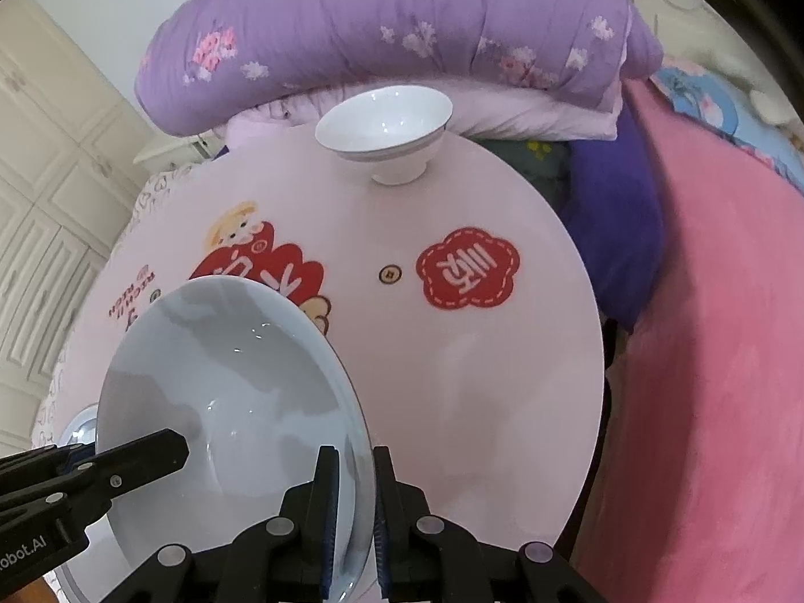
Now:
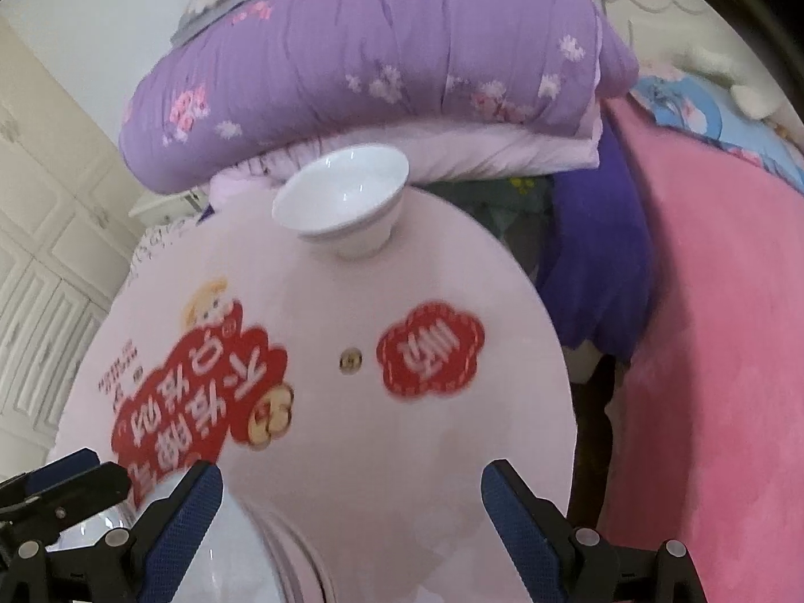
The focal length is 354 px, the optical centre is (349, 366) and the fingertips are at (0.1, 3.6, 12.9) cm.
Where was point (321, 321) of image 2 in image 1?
[358, 239]
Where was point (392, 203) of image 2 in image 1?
[438, 133]
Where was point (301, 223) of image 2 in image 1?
[345, 145]
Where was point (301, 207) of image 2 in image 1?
[344, 133]
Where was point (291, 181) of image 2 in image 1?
[331, 112]
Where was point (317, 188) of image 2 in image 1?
[360, 118]
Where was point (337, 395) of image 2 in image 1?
[376, 305]
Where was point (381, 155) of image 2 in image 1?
[425, 94]
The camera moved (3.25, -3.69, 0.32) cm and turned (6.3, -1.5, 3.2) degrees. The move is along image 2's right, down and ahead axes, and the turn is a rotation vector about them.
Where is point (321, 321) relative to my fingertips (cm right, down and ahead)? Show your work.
Match in image 1: (358, 239)
Lens distortion: small
Without the rotation = (358, 239) rotated by (-6.3, 1.5, -3.2) degrees = (361, 281)
Disparity in x = 361 - 321 = 40 px
Pixels from centre = 361 - 349 = 12 px
Depth = (focal length * move right - pixels from centre * move ahead) / disparity = (354 * 3.25 - 12 * 0.32) / 40 = (1150.5 - 3.84) / 40 = 1146.66 / 40 = 28.7 cm
Right of the camera = (x - centre x) * depth / focal length = (321 - 349) * 28.7 / 354 = -2.3 cm
Down from the camera = (y - centre y) * depth / focal length = (321 - 366) * 28.7 / 354 = -3.6 cm
From the fingertips = (right, down, depth) - fingertips = (-2.3, -3.6, 28.7) - (0.1, 3.6, 12.9) = (-2.4, -7.2, 15.8) cm
Would the fingertips close on that exact spot? no
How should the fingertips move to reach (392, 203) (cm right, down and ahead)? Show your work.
Match in image 1: (438, 133)
Lens distortion: too large to triangulate
Estimated depth ~ 23.1 cm
Right of the camera ~ 3.0 cm
Down from the camera ~ -11.5 cm
From the fingertips = (right, down, depth) - fingertips = (3.0, -11.5, 23.1) - (0.1, 3.6, 12.9) = (2.9, -15.1, 10.2) cm
Would the fingertips close on that exact spot? no
